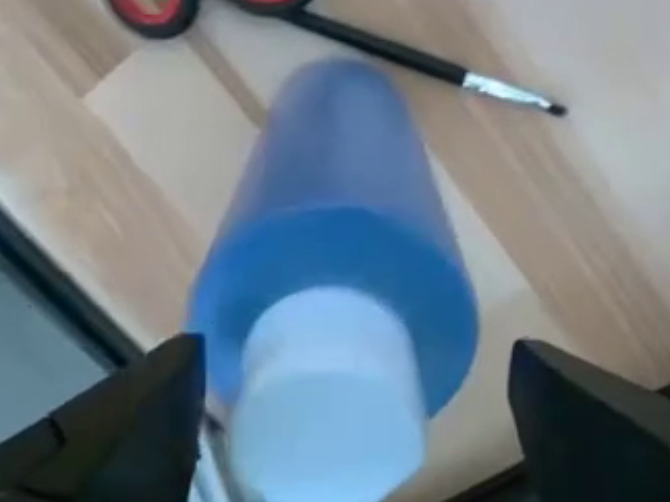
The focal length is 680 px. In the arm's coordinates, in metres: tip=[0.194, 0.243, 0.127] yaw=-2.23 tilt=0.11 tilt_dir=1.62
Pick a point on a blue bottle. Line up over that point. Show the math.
Blue bottle: at (335, 287)
Where the gripper would land: (363, 365)
Offset right in the image ≈ -0.006 m
Offset up in the image ≈ 0.014 m
Image right, in the arm's axes = (cos(yaw), sin(yaw)) = (cos(-2.23), sin(-2.23)) = (-0.612, -0.790)
Image up, in the arm's axes = (-sin(yaw), cos(yaw)) = (0.790, -0.612)
Move = offset right · image right + offset up · image up = -0.006 · (-0.612, -0.790) + 0.014 · (0.790, -0.612) = (0.015, -0.004) m
New position = tip + move = (0.194, 0.243) + (0.015, -0.004) = (0.209, 0.239) m
Length of the move = √(0.015² + (-0.004)²) = 0.016 m
Lined up already (within 0.02 m)? 0.016 < 0.02, so yes
